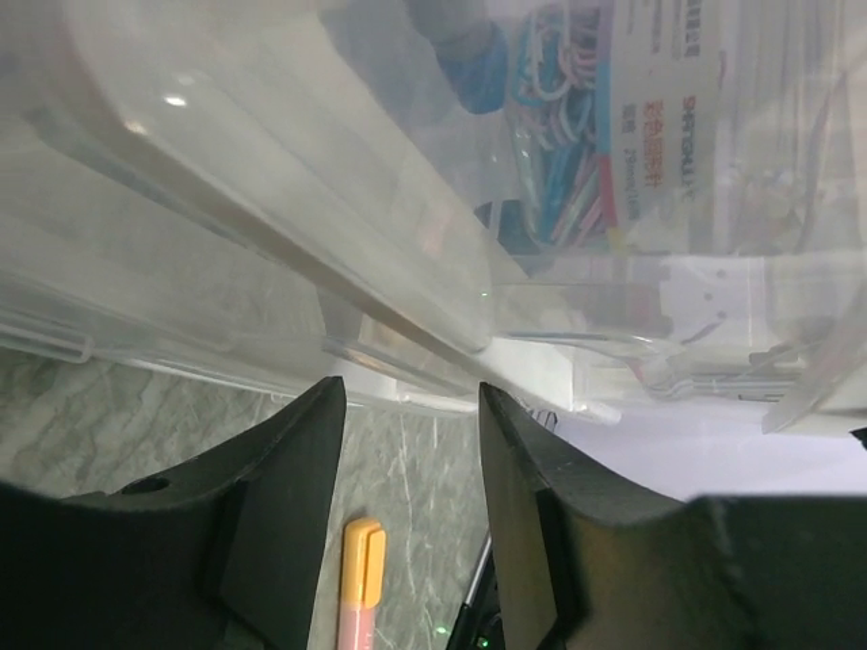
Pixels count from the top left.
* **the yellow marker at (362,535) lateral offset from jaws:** 32 mm left
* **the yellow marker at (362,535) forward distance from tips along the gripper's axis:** 15 mm
